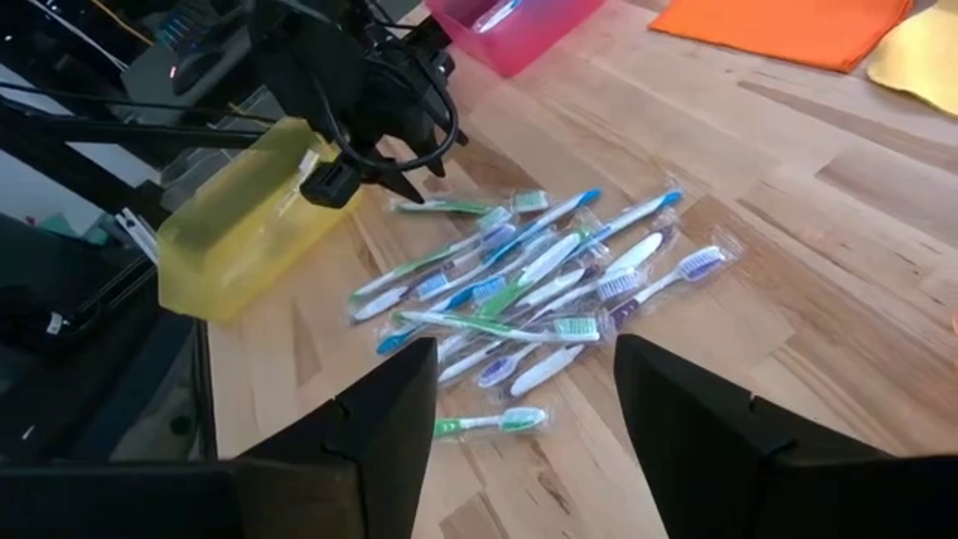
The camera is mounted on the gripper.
1. Distance between end-effector fingertips and the green toothbrush @ 520,419 in mm? Reply in plain English.
The green toothbrush @ 520,419 lies roughly 240 millimeters from the fingertips.
